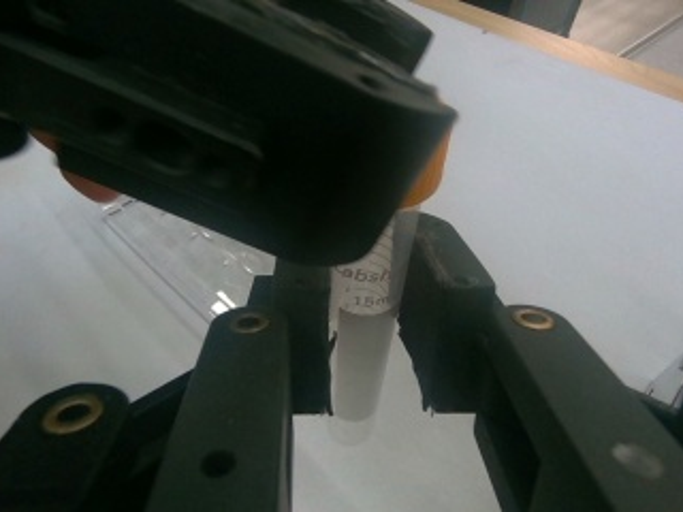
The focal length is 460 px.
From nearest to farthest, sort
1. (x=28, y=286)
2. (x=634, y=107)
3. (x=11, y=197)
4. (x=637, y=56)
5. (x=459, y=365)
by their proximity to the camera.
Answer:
(x=459, y=365) → (x=28, y=286) → (x=11, y=197) → (x=634, y=107) → (x=637, y=56)

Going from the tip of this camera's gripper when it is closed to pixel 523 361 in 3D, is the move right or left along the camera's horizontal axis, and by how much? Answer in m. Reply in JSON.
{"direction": "right", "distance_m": 0.020}

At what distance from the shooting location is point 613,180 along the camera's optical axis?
0.308 m

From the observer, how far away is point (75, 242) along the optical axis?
9.81 inches

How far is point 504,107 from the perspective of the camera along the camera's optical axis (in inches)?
14.32

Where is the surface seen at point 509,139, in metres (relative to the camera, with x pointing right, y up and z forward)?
(0.120, 0.083, 0.334)

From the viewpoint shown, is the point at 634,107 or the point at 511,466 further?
the point at 634,107

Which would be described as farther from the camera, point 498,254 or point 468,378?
point 498,254

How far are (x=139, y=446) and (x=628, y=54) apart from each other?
102.05 inches

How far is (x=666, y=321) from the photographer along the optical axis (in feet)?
0.763

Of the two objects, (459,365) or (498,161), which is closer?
(459,365)

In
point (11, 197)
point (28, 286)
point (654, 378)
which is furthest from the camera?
point (11, 197)

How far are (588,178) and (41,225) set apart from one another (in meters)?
0.339

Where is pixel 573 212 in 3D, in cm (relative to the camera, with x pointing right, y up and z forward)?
(14.1, 2.7, 28.4)

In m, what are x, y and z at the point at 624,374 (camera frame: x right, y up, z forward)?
(0.128, -0.054, 0.211)

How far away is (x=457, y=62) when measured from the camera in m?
0.412

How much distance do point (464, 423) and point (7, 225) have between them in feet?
0.863

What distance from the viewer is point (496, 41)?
0.446 m

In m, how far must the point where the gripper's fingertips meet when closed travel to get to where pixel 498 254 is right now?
0.166

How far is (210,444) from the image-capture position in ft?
0.169

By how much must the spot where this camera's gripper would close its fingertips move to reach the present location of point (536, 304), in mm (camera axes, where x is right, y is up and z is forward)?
(92, -16, 123)

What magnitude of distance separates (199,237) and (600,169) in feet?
0.869

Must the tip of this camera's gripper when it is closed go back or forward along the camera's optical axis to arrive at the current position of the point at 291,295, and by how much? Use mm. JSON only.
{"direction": "back", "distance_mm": 33}

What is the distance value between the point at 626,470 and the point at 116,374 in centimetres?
19.9

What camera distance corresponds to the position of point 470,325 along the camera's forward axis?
0.080m

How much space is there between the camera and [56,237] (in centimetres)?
25.1

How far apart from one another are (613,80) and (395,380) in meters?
0.357
